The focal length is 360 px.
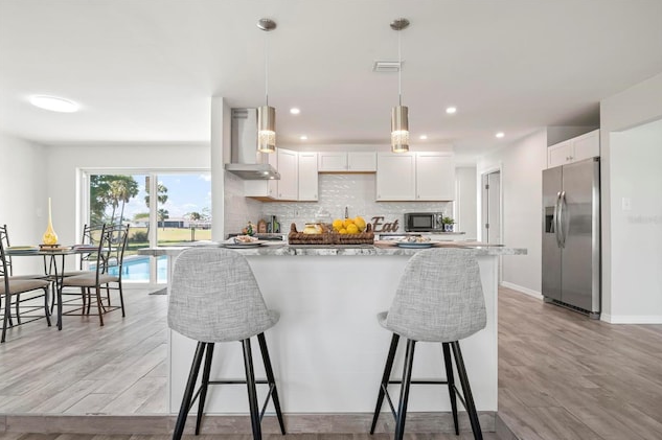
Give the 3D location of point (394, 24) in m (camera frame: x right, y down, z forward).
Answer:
(0.42, -1.30, 2.38)

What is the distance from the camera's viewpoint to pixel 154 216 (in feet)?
20.1

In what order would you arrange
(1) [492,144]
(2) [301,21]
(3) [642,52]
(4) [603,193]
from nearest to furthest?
(2) [301,21] → (3) [642,52] → (4) [603,193] → (1) [492,144]

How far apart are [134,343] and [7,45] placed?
2547mm

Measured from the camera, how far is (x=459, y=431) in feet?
6.26

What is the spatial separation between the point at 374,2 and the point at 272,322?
195 centimetres

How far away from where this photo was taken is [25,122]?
15.3 ft

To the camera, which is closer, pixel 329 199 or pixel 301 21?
pixel 301 21

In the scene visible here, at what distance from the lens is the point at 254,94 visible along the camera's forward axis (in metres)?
3.73

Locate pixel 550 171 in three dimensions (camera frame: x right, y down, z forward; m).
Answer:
(2.89, -0.63, 4.70)

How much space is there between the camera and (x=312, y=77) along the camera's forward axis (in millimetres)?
3289

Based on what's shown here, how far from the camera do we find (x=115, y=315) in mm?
4217

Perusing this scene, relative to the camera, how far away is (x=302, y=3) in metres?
2.19

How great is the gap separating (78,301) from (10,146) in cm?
251

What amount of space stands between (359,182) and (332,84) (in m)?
2.76

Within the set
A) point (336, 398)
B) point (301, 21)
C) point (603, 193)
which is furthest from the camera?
point (603, 193)

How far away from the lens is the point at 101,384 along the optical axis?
2.32 metres

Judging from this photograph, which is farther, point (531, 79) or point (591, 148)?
point (591, 148)

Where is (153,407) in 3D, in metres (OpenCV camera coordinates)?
(-1.00, 1.05, 2.01)

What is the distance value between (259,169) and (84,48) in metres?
1.82

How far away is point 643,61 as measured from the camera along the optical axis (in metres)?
2.99

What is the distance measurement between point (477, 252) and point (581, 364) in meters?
1.78
